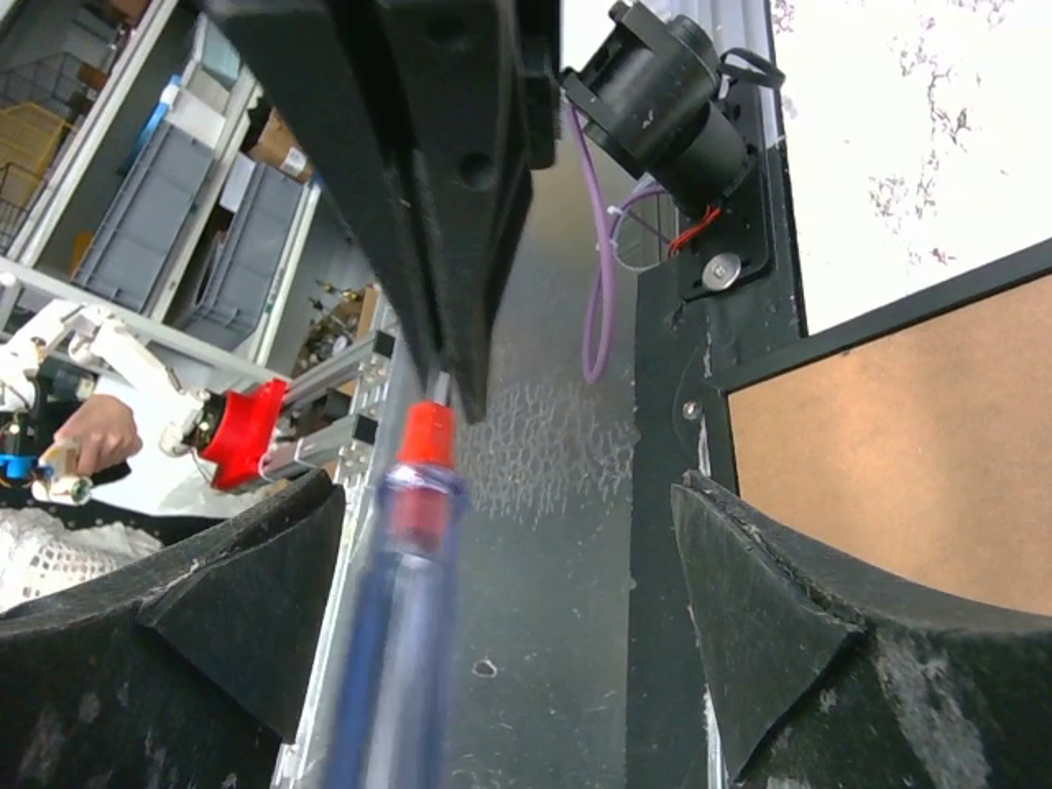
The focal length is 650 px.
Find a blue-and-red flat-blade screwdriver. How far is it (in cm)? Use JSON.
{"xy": [388, 727], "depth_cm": 10.2}
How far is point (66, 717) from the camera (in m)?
0.063
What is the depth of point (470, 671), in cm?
49.3
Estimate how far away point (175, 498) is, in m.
1.230
